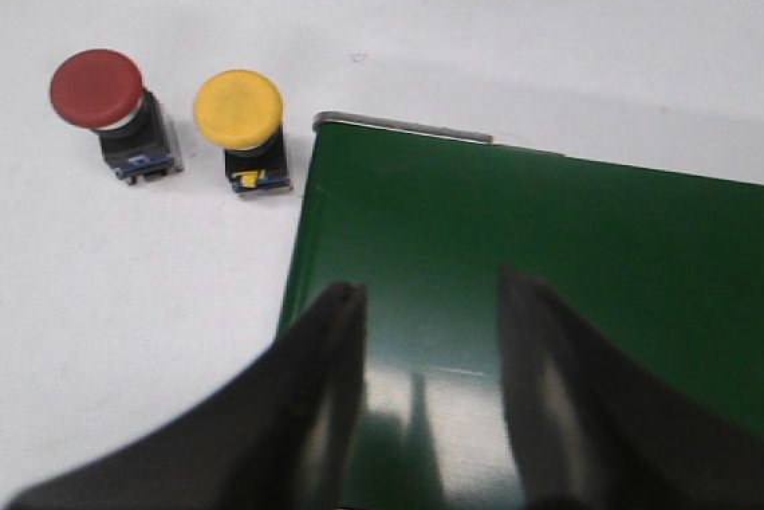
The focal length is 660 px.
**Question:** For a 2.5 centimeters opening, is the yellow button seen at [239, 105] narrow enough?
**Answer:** no

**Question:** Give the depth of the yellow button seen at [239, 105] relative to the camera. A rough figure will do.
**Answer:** about 29 centimeters

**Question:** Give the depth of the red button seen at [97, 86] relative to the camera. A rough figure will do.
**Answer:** about 29 centimeters

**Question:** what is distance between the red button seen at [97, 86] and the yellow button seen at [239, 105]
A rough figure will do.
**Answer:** about 6 centimeters

